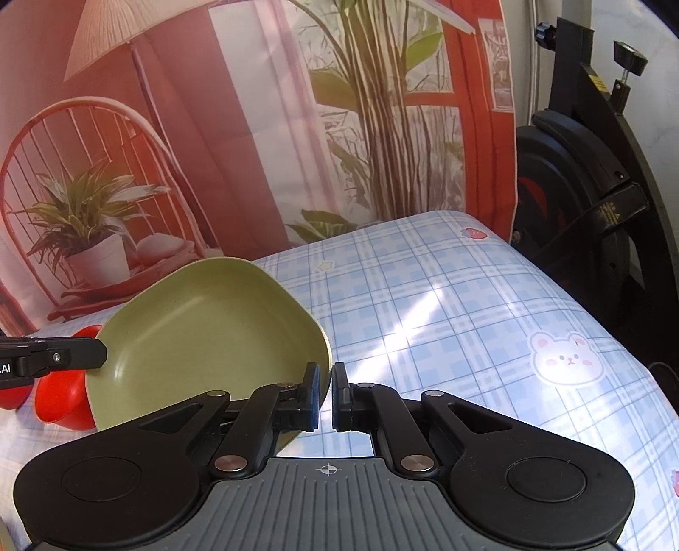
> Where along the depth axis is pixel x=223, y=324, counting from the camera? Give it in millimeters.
205 millimeters
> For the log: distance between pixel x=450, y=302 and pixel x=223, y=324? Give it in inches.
6.7 inches
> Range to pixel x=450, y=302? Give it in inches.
9.3 inches
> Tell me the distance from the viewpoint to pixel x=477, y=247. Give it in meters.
0.284 meters
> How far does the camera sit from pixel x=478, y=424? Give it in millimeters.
71 millimeters
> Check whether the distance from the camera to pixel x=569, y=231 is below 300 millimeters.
No
